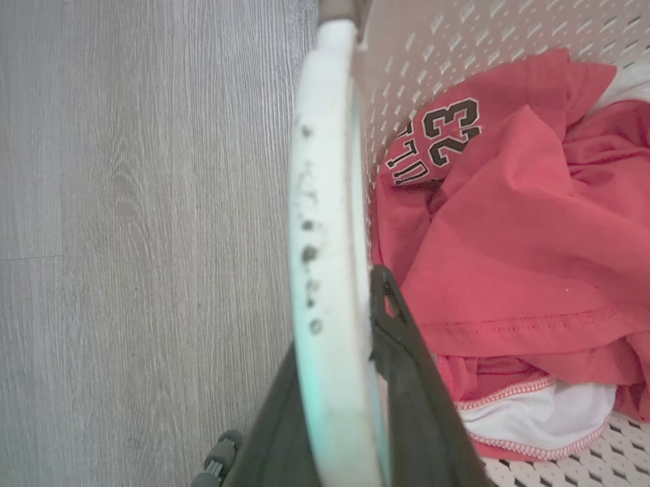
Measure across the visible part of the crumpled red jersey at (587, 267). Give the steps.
True span: about 16.4 cm
Edges: (575, 383), (608, 66)
Span in pixels = sqrt((608 - 575)^2 + (383 - 66)^2) = 319 px
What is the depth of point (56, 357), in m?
0.345
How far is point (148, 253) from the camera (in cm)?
35.6
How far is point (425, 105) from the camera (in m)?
0.166
